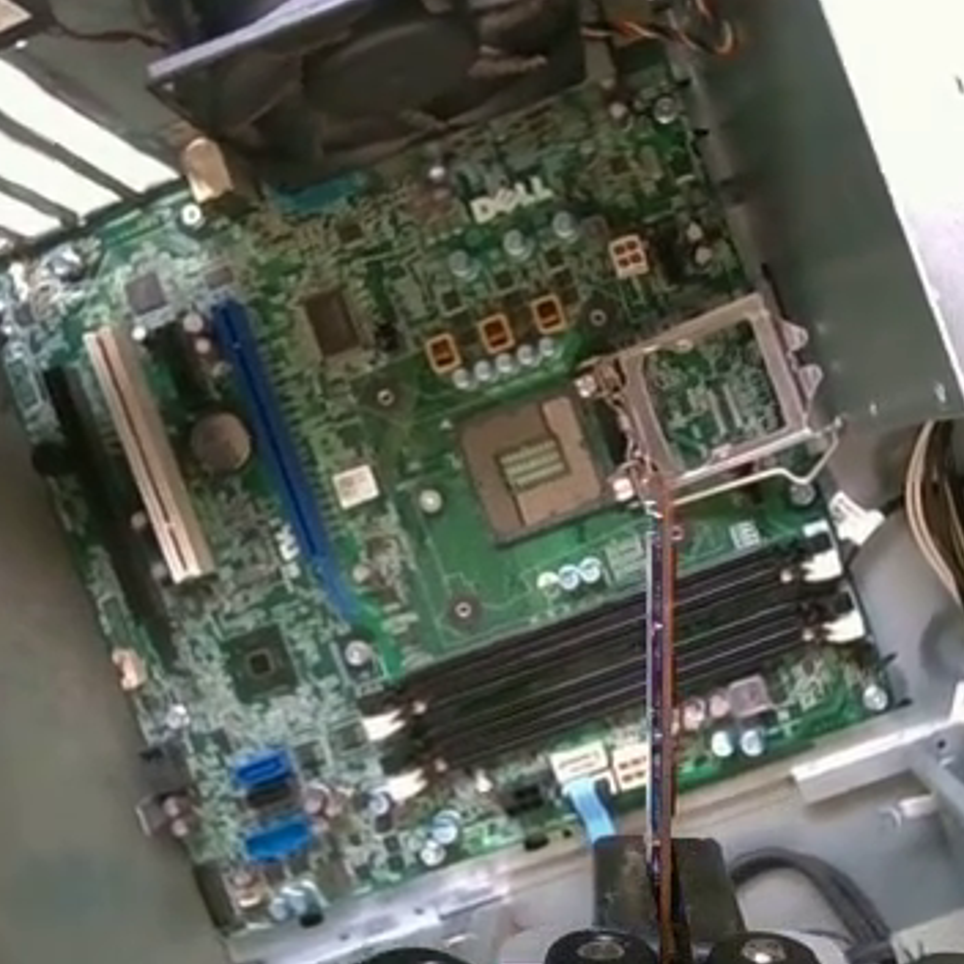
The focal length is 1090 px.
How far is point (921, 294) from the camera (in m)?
0.213
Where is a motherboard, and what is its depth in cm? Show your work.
Position in the image: (335, 417)
Edge pixels: (95, 607), (797, 383)
Span in the image = sqrt((797 - 95)^2 + (607 - 383)^2) = 737 px
Physical span: about 24.4 cm
Depth = focal length * physical span / span in the image = 1090 * 24.4 / 737 = 36.1 cm
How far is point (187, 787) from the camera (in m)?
0.365
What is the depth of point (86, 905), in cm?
31.2
